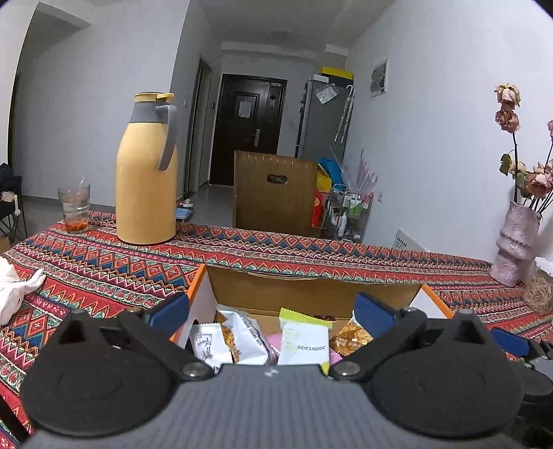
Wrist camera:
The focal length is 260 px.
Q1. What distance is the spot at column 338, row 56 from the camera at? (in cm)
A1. It's roughly 303.2 cm from the lens.

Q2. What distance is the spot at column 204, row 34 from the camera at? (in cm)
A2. It's roughly 265.9 cm from the lens.

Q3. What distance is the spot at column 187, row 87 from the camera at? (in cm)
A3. It's roughly 272.1 cm from the lens.

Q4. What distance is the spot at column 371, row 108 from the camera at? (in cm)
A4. It's roughly 212.5 cm from the lens.

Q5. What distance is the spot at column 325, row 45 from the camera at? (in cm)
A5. It's roughly 303.6 cm from the lens.

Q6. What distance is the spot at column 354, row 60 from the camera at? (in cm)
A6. It's roughly 268.2 cm from the lens.

